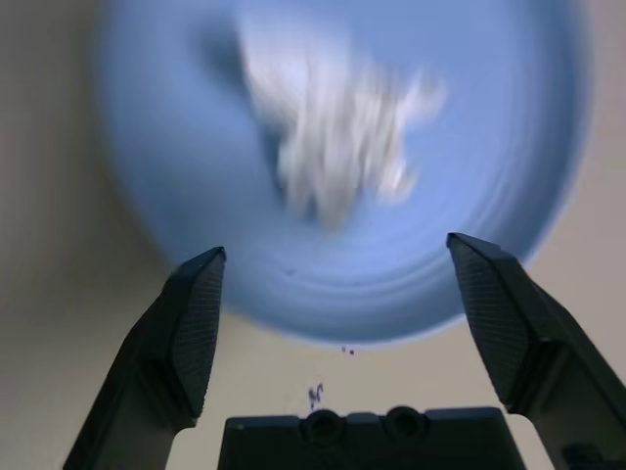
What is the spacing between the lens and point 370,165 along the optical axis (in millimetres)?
189

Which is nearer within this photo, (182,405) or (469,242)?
(182,405)

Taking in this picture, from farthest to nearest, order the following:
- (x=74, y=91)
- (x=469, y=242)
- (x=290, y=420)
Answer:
(x=74, y=91) → (x=469, y=242) → (x=290, y=420)

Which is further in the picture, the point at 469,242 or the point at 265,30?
the point at 265,30

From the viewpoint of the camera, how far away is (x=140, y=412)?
76mm

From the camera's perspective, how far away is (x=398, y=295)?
18.7cm

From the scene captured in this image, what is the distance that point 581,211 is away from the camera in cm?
24.7

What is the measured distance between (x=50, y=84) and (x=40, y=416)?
12.6 cm

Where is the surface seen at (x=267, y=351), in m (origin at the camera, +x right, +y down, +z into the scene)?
(-0.018, 0.052, 0.173)

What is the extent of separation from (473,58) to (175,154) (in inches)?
6.41

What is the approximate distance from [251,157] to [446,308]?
116 millimetres

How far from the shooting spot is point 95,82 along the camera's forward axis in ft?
0.495

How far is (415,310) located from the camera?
183mm

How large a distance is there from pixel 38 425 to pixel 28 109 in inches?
4.67

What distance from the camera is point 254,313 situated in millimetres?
169

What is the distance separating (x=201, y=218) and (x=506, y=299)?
4.71 inches

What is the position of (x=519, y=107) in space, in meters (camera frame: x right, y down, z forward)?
(0.119, -0.072, 0.214)

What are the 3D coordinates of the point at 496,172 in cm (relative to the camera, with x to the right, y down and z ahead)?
(10.4, -3.4, 21.1)

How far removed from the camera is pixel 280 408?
17.5 centimetres

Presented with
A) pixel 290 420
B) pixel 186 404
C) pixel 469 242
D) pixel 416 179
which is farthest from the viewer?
pixel 416 179

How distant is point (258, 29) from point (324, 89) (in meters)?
0.039

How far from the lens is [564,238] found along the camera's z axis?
0.241 metres

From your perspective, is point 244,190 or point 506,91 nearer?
point 244,190
